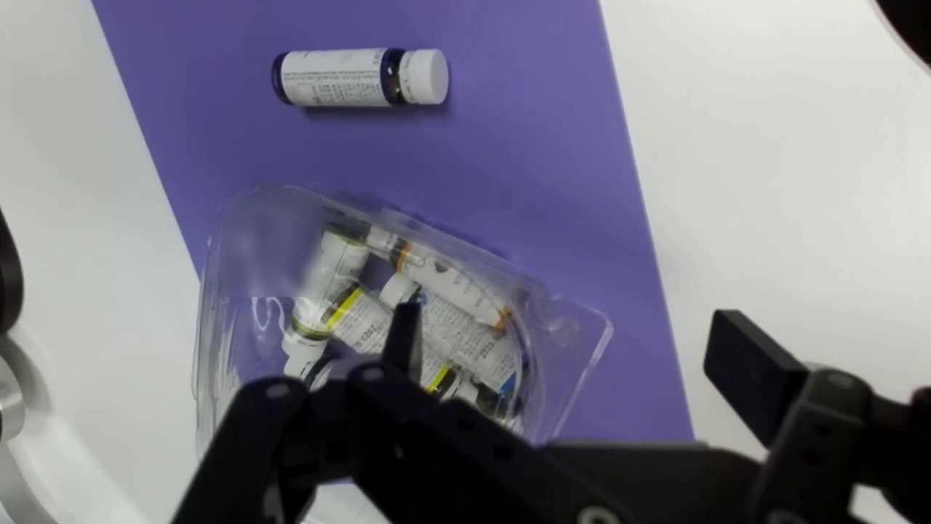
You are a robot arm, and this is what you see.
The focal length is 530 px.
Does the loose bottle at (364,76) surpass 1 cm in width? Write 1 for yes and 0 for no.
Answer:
1
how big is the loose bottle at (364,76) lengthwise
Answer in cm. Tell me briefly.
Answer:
Roughly 8.1 cm.
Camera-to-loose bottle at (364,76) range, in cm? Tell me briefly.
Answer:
About 22.5 cm from the camera.
